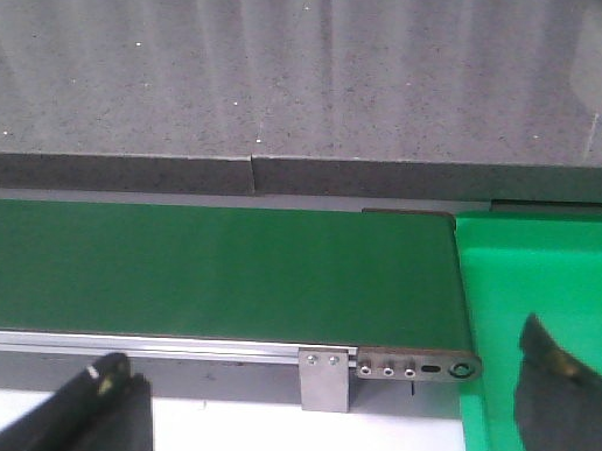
Input: Is the separation between the point at x=454, y=281 and the camera under 20 cm?
Output: nope
Input: Is the separation between the point at x=545, y=96 and the camera under 30 cm?
Output: nope
Input: Is the separation between the point at x=235, y=189 and the camera under 100 cm?
Output: yep
Input: Is the separation between the point at x=477, y=314 and the camera under 90 cm?
Output: yep
Input: Is the separation between the point at x=447, y=286 and the camera under 70 cm?
Output: yep
Input: Is the separation between the point at x=201, y=385 and the camera under 100 cm?
Output: yep
Input: Kindly provide the distance between the point at x=447, y=286 and the point at x=454, y=281.
Output: approx. 0.9 cm
